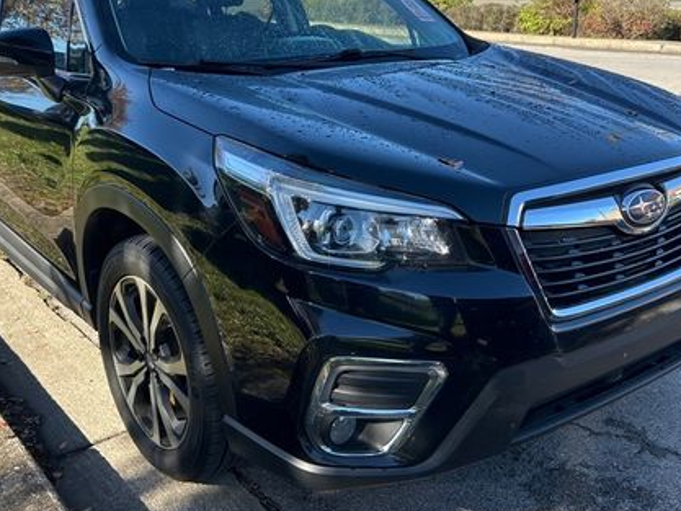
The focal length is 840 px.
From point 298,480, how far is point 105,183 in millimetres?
1184

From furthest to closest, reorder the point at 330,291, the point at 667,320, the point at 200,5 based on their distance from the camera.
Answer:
1. the point at 200,5
2. the point at 667,320
3. the point at 330,291

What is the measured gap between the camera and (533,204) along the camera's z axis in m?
2.20

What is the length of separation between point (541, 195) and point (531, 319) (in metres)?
0.32

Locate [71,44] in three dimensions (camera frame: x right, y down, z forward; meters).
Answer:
(-1.02, -0.80, 3.10)

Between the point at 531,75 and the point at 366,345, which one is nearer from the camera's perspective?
the point at 366,345

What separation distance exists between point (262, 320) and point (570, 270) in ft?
2.75

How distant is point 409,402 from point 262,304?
453 millimetres

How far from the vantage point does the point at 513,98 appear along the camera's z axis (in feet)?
9.27

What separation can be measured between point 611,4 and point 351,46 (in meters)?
18.5

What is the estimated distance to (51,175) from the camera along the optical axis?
10.6ft

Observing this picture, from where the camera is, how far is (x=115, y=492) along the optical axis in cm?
293

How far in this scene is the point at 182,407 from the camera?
2.73 meters

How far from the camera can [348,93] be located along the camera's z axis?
2.72 metres

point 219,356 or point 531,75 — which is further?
point 531,75

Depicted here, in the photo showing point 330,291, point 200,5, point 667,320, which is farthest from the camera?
point 200,5

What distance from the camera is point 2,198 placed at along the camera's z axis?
12.7 feet

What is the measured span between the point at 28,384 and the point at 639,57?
48.2 feet

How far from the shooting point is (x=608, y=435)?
126 inches

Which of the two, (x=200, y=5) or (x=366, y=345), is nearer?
(x=366, y=345)

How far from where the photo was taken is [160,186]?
8.14ft

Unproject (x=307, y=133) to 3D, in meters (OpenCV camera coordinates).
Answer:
(-0.09, -0.34, 2.32)

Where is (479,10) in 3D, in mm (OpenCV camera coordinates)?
(3805, -6717, 22856)
